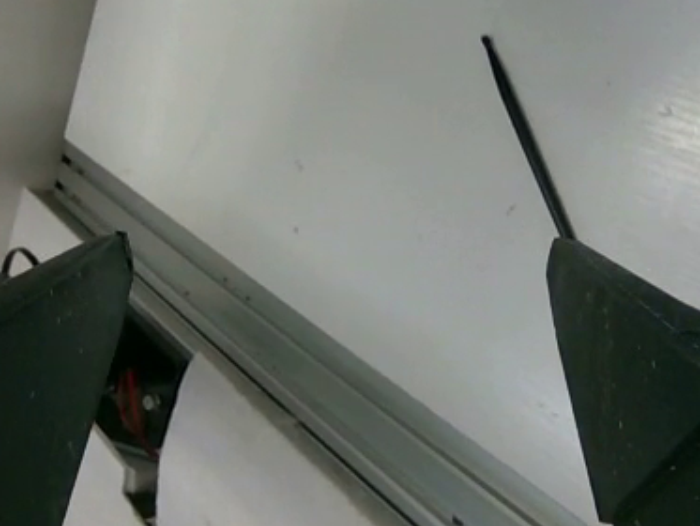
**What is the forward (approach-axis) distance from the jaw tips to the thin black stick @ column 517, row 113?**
Looks like 160 mm.

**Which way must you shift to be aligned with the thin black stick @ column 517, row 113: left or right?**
Pretty sure it's right.

